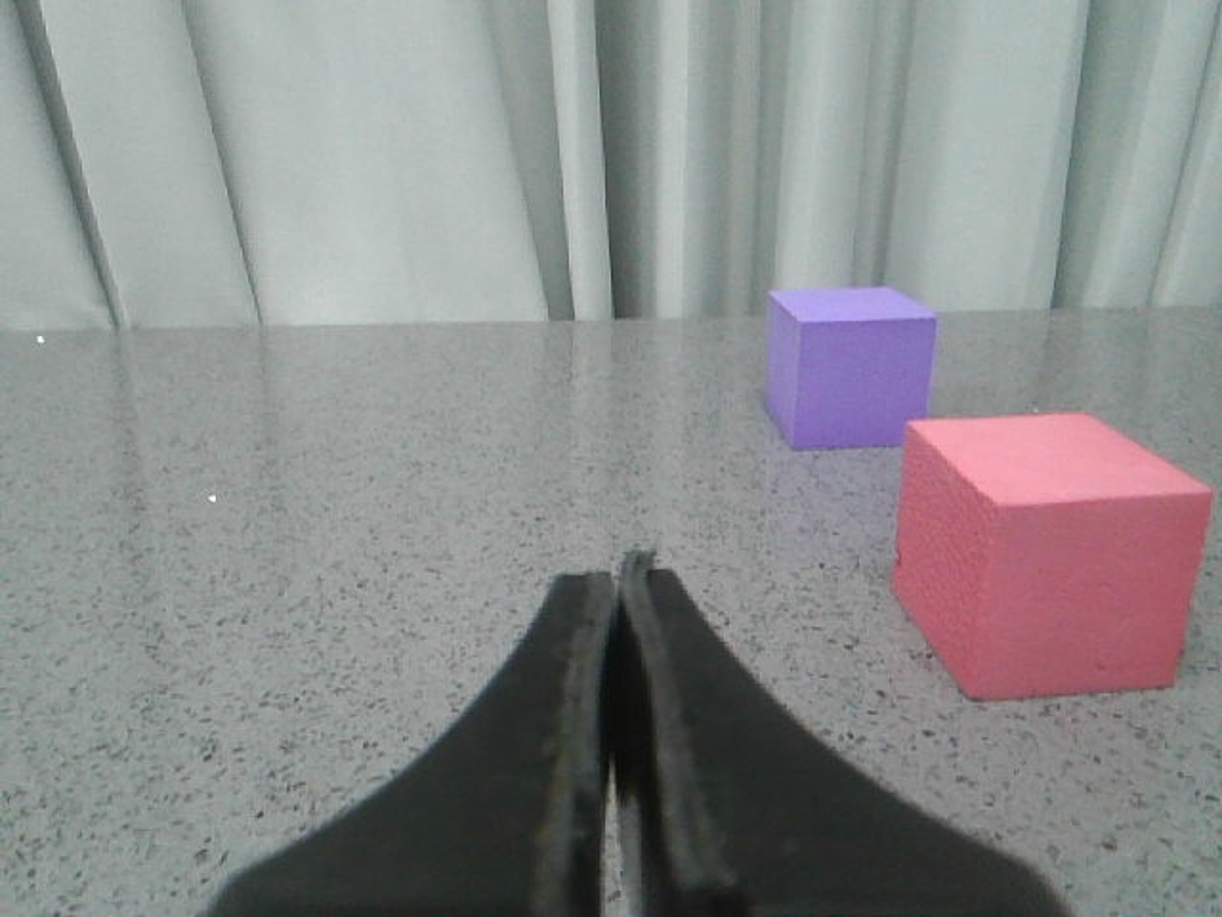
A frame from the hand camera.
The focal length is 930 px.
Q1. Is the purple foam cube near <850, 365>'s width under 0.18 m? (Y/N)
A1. Y

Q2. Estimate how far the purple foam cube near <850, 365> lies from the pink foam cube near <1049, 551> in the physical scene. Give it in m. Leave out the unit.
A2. 0.181

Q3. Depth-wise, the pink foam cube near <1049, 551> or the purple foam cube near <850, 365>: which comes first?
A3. pink foam cube

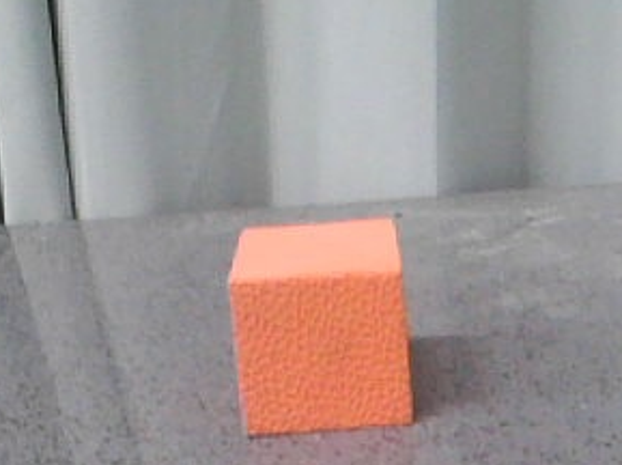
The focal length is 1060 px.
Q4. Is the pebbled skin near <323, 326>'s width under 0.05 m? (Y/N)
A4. N

